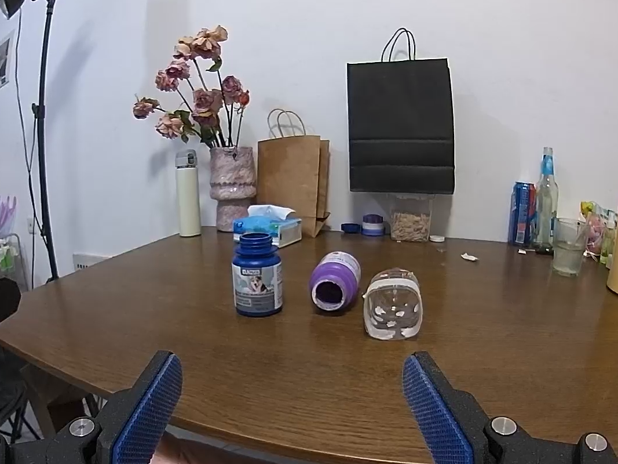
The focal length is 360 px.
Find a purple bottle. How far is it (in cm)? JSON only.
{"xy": [334, 279], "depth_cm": 43.3}
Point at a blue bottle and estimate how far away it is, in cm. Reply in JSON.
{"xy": [257, 263], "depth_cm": 42.9}
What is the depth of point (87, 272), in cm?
63.8
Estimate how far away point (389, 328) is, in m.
0.38
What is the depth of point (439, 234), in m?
0.91
